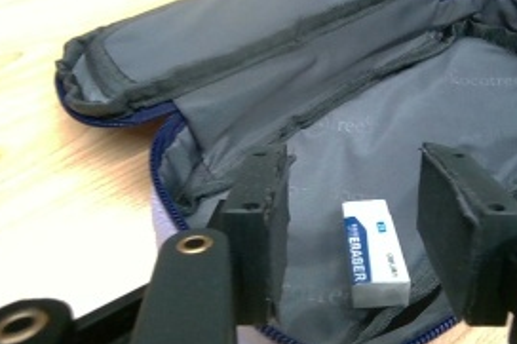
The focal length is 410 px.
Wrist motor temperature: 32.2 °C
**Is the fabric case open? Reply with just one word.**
Yes

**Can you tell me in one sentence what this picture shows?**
A robot gripper's two dark jaws are positioned over an open grey-lined fabric case with a small eraser inside, resting on a light wooden surface.

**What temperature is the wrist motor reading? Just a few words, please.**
32.2 °C

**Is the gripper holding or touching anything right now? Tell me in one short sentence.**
The gripper doesn't appear to be holding anything, as its jaws are open with a gap on both sides of the eraser.

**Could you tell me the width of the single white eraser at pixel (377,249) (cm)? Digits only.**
1.7

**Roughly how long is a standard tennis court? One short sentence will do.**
A standard tennis court is about 23.8 metres (78 feet) long.

